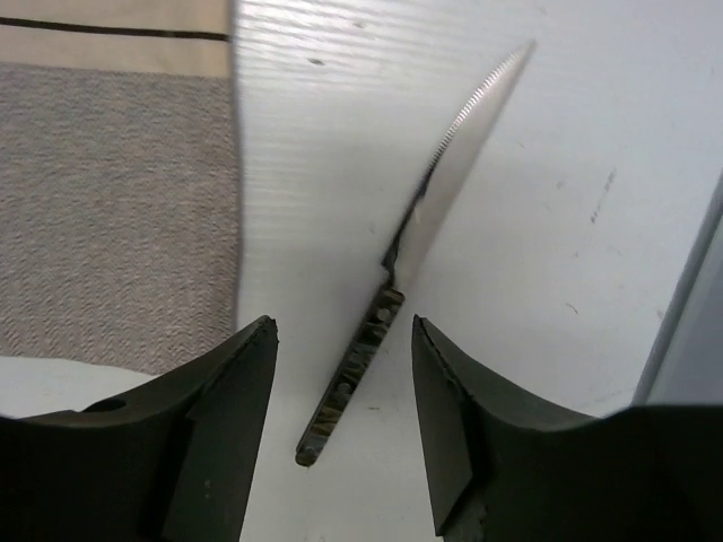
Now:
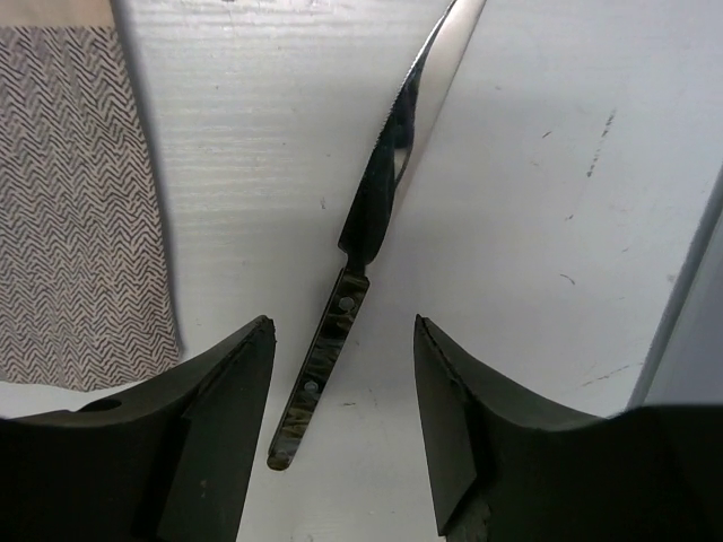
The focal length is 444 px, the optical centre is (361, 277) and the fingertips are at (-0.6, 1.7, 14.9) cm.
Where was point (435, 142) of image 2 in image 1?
[468, 184]
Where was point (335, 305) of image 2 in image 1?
[374, 315]
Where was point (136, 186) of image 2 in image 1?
[223, 202]
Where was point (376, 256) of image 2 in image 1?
[412, 276]
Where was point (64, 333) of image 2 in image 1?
[142, 322]
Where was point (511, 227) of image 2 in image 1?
[526, 260]
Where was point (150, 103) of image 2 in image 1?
[243, 136]
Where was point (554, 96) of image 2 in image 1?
[566, 154]
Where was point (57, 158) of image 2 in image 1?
[162, 175]
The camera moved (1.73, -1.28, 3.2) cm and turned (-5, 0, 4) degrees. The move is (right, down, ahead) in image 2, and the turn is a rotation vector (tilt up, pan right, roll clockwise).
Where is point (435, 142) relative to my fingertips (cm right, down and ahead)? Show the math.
In image 1: (468, 184)
Lens distortion: small
Corrected for the turn = (468, 184) rotated by (5, 0, -4) degrees = (462, 135)
Parallax in x = 462 - 435 = 27 px
Pixels from centre = 462 - 361 = 101 px
Depth = (focal length * move right - pixels from centre * move ahead) / parallax = (444 * 1.73 - 101 * 3.2) / 27 = (768.12 - 323.2) / 27 = 444.92 / 27 = 16.5 cm
Right of the camera = (x - centre x) * depth / focal length = (435 - 361) * 16.5 / 444 = 2.8 cm
Down from the camera = (y - centre y) * depth / focal length = (142 - 277) * 16.5 / 444 = -5.0 cm
From the fingertips = (right, down, depth) - fingertips = (2.8, -5.0, 16.5) - (-0.6, 1.7, 14.9) = (3.4, -6.7, 1.6) cm
Would closing now pinch that exact spot? no
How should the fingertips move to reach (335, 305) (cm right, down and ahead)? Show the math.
In image 1: (374, 315)
Lens distortion: small
Corrected for the turn = (374, 315) rotated by (5, 0, -4) degrees = (375, 275)
Parallax in x = 375 - 335 = 40 px
Pixels from centre = 375 - 361 = 14 px
Depth = (focal length * move right - pixels from centre * move ahead) / parallax = (444 * 1.73 - 14 * 3.2) / 40 = (768.12 - 44.8) / 40 = 723.32 / 40 = 18.1 cm
Right of the camera = (x - centre x) * depth / focal length = (335 - 361) * 18.1 / 444 = -1.1 cm
Down from the camera = (y - centre y) * depth / focal length = (305 - 277) * 18.1 / 444 = 1.1 cm
From the fingertips = (right, down, depth) - fingertips = (-1.1, 1.1, 18.1) - (-0.6, 1.7, 14.9) = (-0.5, -0.6, 3.2) cm
Would closing now pinch that exact spot? no
